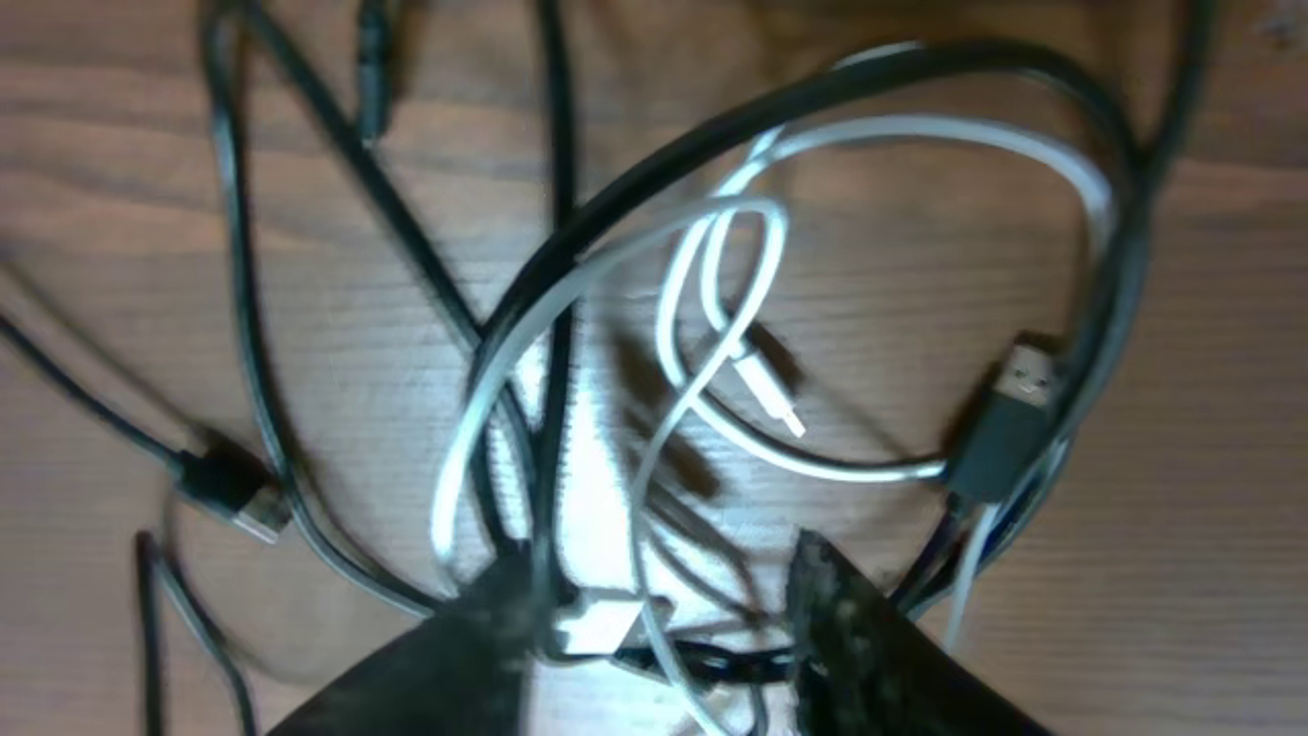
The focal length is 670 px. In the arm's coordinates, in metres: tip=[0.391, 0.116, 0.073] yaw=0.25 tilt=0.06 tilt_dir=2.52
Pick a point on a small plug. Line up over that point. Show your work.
Small plug: pixel (765, 385)
Going straight down, the gripper lands at: (662, 383)
Offset right in the image ≈ 0.026 m
Offset up in the image ≈ 0.002 m
Image right, in the arm's axes = (cos(yaw), sin(yaw)) = (cos(0.25), sin(0.25)) = (0.969, 0.247)
Image up, in the arm's axes = (-sin(yaw), cos(yaw)) = (-0.247, 0.969)
Move = offset right * image right + offset up * image up = 0.026 * (0.969, 0.247) + 0.002 * (-0.247, 0.969) = (0.025, 0.008) m
Target = tip + move = (0.391, 0.116) + (0.025, 0.008) = (0.416, 0.124) m
Length of the move = sqrt(0.025^2 + 0.008^2) = 0.026 m
Already lined up (within 0.02 m)? 0.026 >= 0.02, so no
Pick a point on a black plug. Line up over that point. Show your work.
Black plug: pixel (225, 479)
Going straight down, the gripper lands at: (662, 383)
Offset right in the image ≈ -0.123 m
Offset up in the image ≈ -0.032 m
Image right, in the arm's axes = (cos(yaw), sin(yaw)) = (cos(0.25), sin(0.25)) = (0.969, 0.247)
Image up, in the arm's axes = (-sin(yaw), cos(yaw)) = (-0.247, 0.969)
Move = offset right * image right + offset up * image up = -0.123 * (0.969, 0.247) + (-0.032) * (-0.247, 0.969) = (-0.111, -0.061) m
Target = tip + move = (0.391, 0.116) + (-0.111, -0.061) = (0.280, 0.055) m
Length of the move = sqrt((-0.111)^2 + (-0.061)^2) = 0.127 m
Already lined up (within 0.02 m)? 0.127 >= 0.02, so no
